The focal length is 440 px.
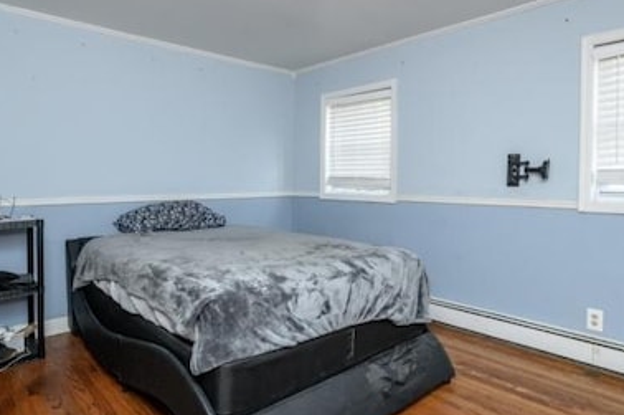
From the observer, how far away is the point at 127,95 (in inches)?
139

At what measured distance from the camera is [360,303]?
2138 mm

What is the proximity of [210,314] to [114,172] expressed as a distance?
228cm

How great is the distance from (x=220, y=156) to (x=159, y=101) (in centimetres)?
76

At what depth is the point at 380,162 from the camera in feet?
13.1

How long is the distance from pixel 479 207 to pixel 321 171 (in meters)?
1.73

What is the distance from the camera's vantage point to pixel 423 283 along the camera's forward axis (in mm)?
2502

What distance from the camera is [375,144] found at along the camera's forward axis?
4032 mm

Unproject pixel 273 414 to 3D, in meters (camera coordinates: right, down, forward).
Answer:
(-0.15, 0.80, 1.75)

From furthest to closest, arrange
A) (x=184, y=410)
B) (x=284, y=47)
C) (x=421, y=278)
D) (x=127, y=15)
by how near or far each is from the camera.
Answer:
(x=284, y=47), (x=127, y=15), (x=421, y=278), (x=184, y=410)

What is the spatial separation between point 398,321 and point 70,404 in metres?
1.73

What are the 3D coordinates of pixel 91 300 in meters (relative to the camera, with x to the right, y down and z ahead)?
(-1.42, 0.59, 2.87)

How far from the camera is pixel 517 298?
3081mm

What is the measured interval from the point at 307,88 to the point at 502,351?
3.06m

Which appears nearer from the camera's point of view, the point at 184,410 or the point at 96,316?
the point at 184,410

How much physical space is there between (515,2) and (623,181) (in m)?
1.33

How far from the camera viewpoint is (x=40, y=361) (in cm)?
282

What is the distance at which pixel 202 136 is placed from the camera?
13.3ft

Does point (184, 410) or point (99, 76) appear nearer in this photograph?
point (184, 410)

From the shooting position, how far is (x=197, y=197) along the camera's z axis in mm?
4036

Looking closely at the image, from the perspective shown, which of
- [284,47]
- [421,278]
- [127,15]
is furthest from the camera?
[284,47]

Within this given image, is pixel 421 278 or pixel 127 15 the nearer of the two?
pixel 421 278

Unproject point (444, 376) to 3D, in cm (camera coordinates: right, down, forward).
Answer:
(74, 93, 249)
